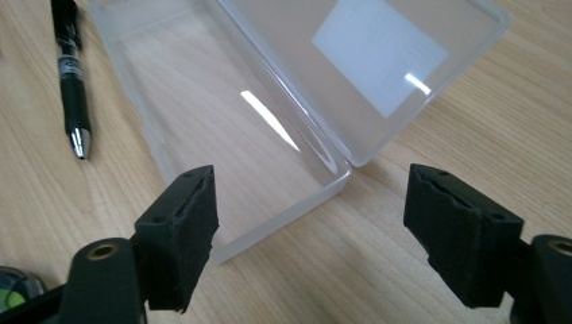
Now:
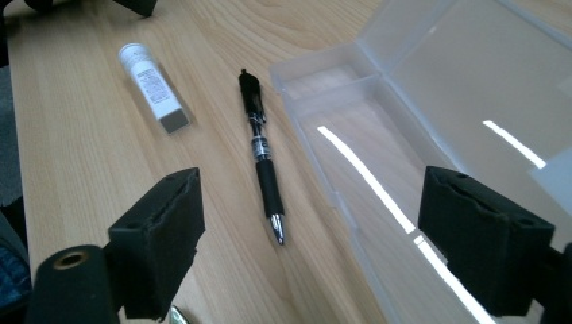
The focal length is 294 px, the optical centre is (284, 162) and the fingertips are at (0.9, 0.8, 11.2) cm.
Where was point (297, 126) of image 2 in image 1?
[111, 41]
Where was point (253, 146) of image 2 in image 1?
[59, 65]
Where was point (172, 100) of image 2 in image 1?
out of view
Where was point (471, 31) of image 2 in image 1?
out of view
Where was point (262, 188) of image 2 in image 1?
[64, 104]
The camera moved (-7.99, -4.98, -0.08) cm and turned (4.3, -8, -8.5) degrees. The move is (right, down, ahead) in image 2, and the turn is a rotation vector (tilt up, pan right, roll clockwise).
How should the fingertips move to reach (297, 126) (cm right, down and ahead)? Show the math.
Match in image 1: (111, 41)
Lens distortion: small
Without the rotation = (111, 41) rotated by (-4.3, 8, 8.5) degrees = (182, 54)
Parallax in x = 182 - 297 = -115 px
Pixels from centre = 182 - 284 = -102 px
Depth = (focal length * move right - pixels from centre * move ahead) / parallax = (294 * (-7.99) - (-102) * (-0.08)) / (-115) = (-2349.06 - 8.16) / (-115) = -2357.22 / (-115) = 20.5 cm
Right of the camera = (x - centre x) * depth / focal length = (297 - 284) * 20.5 / 294 = 0.9 cm
Down from the camera = (y - centre y) * depth / focal length = (126 - 162) * 20.5 / 294 = -2.5 cm
Offset = (right, down, depth) - fingertips = (0.9, -2.5, 20.5) - (0.9, 0.8, 11.2) = (0.0, -3.3, 9.3) cm
Would closing now pinch that exact spot? no
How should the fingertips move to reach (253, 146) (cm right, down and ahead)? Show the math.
Match in image 1: (59, 65)
Lens distortion: small
Without the rotation = (59, 65) rotated by (-4.3, 8, 8.5) degrees = (135, 70)
Parallax in x = 135 - 253 = -118 px
Pixels from centre = 135 - 284 = -149 px
Depth = (focal length * move right - pixels from centre * move ahead) / parallax = (294 * (-7.99) - (-149) * (-0.08)) / (-118) = (-2349.06 - 11.92) / (-118) = -2360.98 / (-118) = 20.0 cm
Right of the camera = (x - centre x) * depth / focal length = (253 - 284) * 20.0 / 294 = -2.1 cm
Down from the camera = (y - centre y) * depth / focal length = (146 - 162) * 20.0 / 294 = -1.1 cm
Offset = (right, down, depth) - fingertips = (-2.1, -1.1, 20.0) - (0.9, 0.8, 11.2) = (-3.0, -1.9, 8.8) cm
Would closing now pinch that exact spot? no
